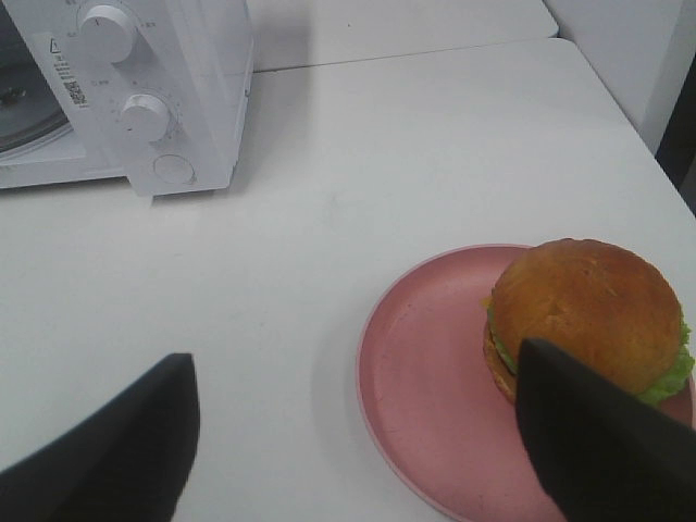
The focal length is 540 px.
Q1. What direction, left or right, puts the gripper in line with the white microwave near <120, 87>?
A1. Pretty sure it's left.

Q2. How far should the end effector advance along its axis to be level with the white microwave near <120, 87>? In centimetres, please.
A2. 37cm.

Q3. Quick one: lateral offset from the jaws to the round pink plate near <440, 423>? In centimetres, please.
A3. Probably 6cm to the right.

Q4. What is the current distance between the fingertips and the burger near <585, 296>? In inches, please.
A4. approx 9in

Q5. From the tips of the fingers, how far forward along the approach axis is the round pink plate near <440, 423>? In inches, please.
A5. That'd be 8in.

